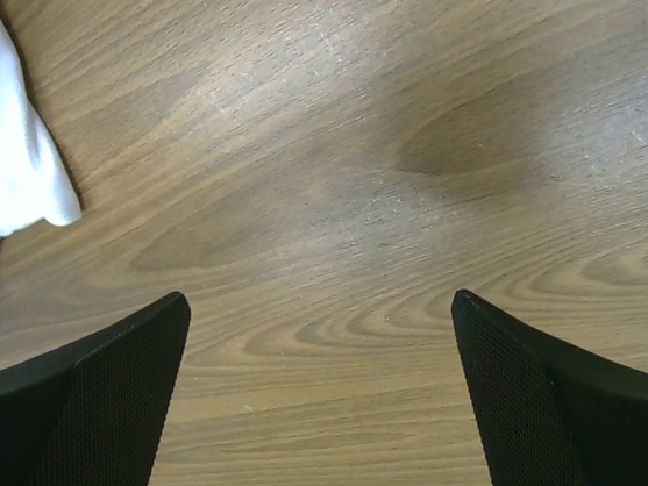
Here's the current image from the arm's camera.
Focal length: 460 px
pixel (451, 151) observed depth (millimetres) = 173
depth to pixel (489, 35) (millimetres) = 152
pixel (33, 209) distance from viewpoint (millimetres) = 227
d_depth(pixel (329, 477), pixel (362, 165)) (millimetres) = 97
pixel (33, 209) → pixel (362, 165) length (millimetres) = 165
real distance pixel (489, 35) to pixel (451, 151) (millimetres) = 42
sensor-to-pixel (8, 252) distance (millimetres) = 279
